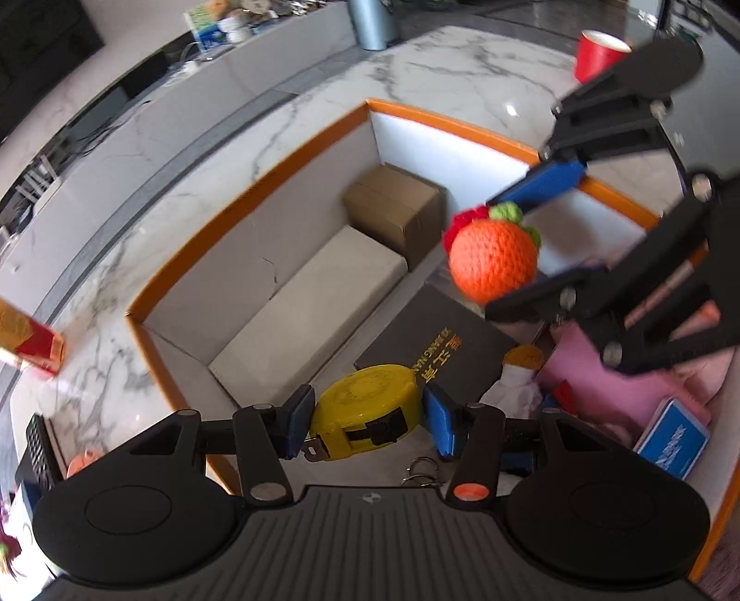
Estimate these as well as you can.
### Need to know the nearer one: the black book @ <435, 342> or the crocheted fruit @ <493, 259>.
The crocheted fruit

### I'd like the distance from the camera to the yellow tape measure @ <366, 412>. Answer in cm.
Approx. 13.0 cm

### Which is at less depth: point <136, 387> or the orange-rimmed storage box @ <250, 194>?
The orange-rimmed storage box @ <250, 194>

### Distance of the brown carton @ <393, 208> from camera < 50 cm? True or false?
True

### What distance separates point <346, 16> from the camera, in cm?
Approx. 141.9 cm

